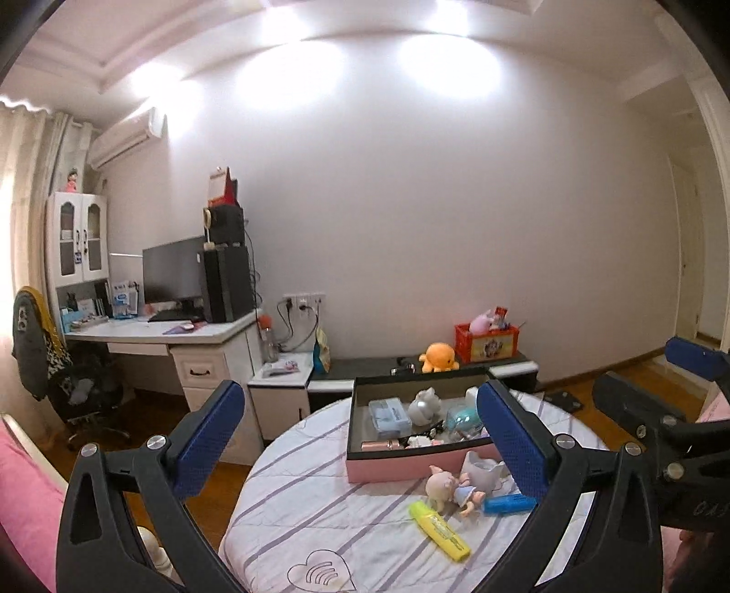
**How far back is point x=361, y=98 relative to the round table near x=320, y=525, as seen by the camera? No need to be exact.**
About 1.1 m.

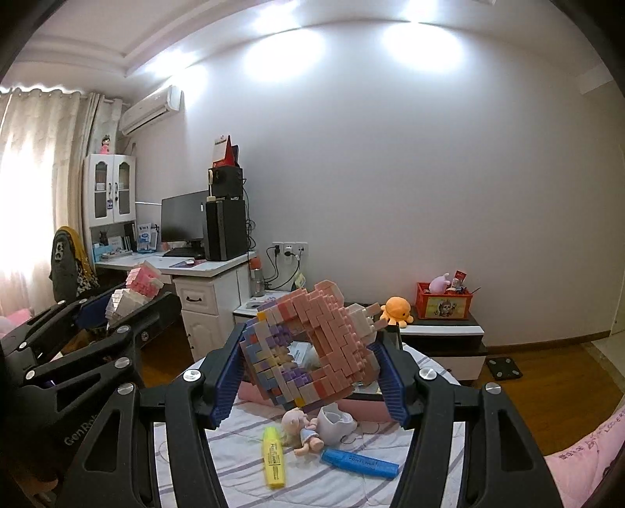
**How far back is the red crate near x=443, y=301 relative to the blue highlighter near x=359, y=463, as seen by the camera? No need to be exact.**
About 1.0 m.

